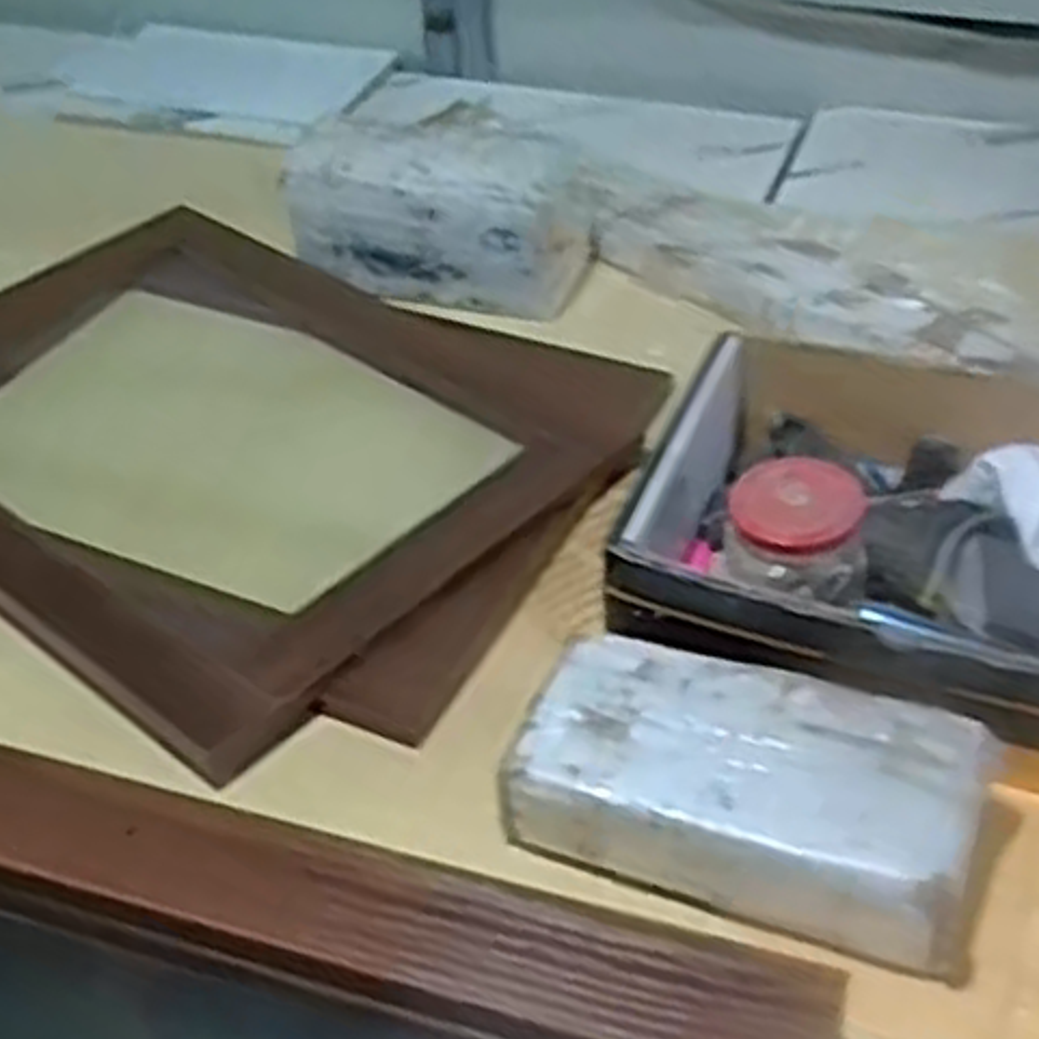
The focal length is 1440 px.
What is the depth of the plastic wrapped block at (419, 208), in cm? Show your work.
Edges: (282, 182), (593, 229)
Real size ≈ 23.1 cm
Size in pixels = √((593 - 282)² + (229 - 182)²) = 315 px
Depth = focal length · real size / size in pixels = 1440 · 23.1 / 315 = 105.6 cm
